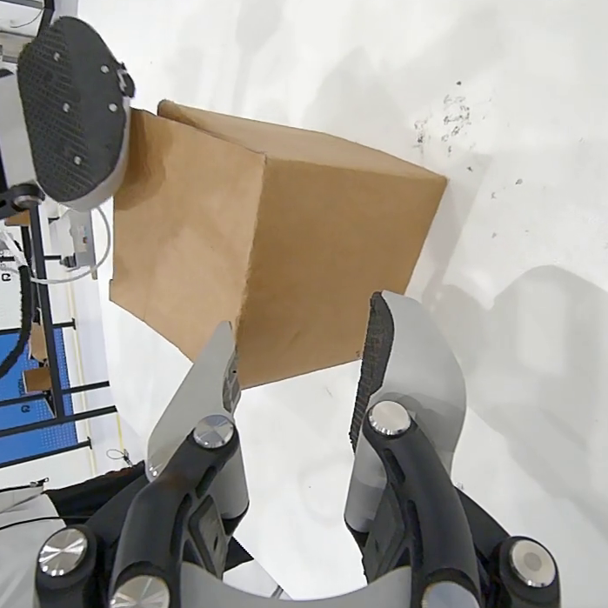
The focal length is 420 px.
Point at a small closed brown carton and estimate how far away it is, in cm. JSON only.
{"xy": [303, 240], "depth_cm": 12.6}
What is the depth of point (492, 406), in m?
0.148
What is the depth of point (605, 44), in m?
0.106
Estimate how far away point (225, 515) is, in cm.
9.0
